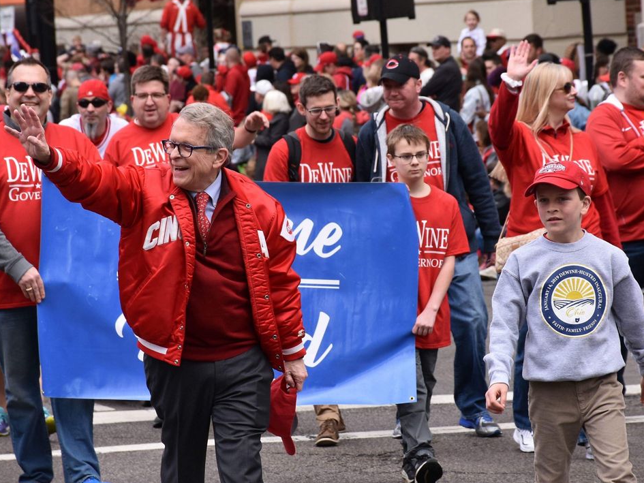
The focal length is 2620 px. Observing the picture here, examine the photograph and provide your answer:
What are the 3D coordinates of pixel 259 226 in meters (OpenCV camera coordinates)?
(-0.24, -0.06, 10.04)

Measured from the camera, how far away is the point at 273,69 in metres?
43.8

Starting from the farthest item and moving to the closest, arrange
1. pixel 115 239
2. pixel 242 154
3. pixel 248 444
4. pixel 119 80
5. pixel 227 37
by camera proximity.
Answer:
pixel 227 37 > pixel 119 80 > pixel 242 154 > pixel 115 239 > pixel 248 444

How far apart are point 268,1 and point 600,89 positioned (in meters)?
34.2

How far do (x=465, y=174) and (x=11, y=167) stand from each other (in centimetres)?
345

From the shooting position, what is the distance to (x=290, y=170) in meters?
15.6

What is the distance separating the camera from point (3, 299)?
13.0 meters

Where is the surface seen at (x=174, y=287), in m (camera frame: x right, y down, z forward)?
(-0.55, 0.17, 9.72)

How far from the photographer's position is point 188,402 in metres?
9.97

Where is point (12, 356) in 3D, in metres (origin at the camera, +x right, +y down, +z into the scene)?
(-1.54, 0.57, 13.02)

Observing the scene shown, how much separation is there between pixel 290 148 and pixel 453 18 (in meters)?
34.9

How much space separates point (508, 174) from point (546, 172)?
414cm

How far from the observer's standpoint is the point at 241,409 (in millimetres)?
9831

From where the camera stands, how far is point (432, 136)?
1505 centimetres

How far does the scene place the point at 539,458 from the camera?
406 inches

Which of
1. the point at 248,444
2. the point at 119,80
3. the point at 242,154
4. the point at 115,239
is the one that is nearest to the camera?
the point at 248,444

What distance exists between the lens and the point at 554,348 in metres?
10.3

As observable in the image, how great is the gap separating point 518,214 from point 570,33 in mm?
32781

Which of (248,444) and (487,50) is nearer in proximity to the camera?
(248,444)

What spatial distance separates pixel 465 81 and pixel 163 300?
80.1ft

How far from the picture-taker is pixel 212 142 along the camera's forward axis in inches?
387

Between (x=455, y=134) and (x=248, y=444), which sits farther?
(x=455, y=134)

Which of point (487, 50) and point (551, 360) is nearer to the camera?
point (551, 360)
